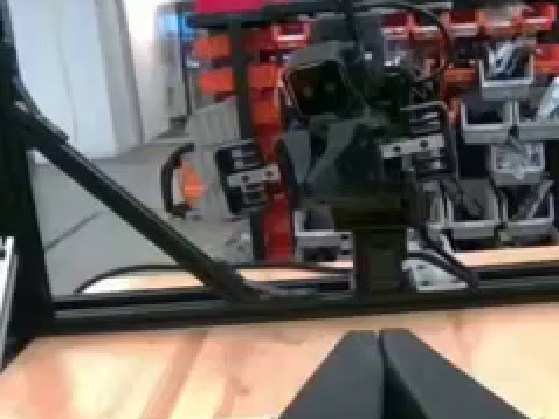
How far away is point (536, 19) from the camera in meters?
1.971

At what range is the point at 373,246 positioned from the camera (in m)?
0.712

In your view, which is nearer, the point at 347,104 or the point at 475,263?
the point at 347,104

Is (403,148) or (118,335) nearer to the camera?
(403,148)

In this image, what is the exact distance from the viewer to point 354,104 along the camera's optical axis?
57.2cm

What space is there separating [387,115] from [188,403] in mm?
262

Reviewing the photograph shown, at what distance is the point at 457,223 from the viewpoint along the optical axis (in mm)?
2157

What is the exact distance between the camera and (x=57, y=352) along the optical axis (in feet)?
2.295

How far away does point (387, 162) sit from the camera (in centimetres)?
56.2

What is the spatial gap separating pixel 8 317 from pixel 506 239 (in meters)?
1.679

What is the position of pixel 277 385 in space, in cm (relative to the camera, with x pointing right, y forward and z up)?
(-0.1, 59.1, -13.7)

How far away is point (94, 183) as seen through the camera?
0.706 m

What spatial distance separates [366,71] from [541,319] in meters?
0.288

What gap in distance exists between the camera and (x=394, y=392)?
0.084m

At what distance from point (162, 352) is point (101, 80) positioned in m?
4.138

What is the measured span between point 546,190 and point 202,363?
1652mm

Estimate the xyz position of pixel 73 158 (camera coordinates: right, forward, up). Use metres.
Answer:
(-0.187, 0.699, 0.047)

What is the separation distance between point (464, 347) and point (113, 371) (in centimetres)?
29.8

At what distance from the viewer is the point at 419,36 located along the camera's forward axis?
200.6 cm

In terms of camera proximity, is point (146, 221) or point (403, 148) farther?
point (146, 221)

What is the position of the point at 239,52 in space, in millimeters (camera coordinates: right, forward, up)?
(-123, 2416, 494)
